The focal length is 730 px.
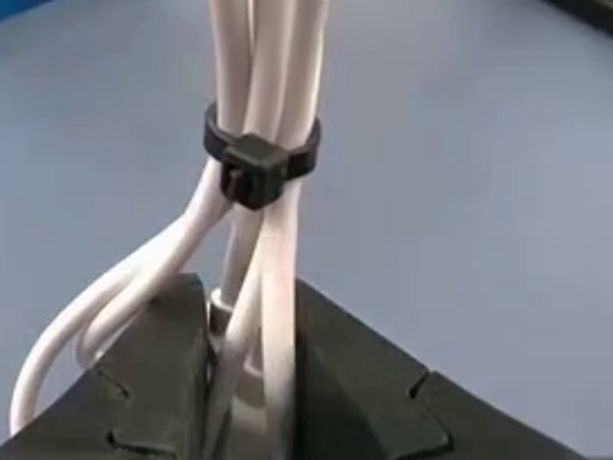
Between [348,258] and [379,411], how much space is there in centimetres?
29.1

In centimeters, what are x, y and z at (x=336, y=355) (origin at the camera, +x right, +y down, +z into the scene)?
(0.3, 1.3, 8.1)

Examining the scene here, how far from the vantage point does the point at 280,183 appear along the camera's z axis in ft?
0.29

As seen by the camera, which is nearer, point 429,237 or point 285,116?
point 285,116

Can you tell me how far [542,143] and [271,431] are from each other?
1.369 feet

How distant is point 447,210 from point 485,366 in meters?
0.09

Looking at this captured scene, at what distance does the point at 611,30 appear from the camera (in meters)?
0.59

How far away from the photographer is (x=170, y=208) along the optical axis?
0.33m

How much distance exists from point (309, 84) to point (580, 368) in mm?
328

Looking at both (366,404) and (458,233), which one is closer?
(366,404)

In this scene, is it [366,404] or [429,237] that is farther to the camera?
[429,237]

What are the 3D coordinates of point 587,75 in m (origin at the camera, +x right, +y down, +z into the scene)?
(0.191, -0.109, 0.542)

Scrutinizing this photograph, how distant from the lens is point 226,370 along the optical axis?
0.299 feet

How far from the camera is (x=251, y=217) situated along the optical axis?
9.4 centimetres

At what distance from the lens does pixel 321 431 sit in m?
0.08

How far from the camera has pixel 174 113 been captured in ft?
1.21

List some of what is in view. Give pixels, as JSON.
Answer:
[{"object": "black tie", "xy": [260, 163]}]

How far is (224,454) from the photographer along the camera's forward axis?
0.10 meters
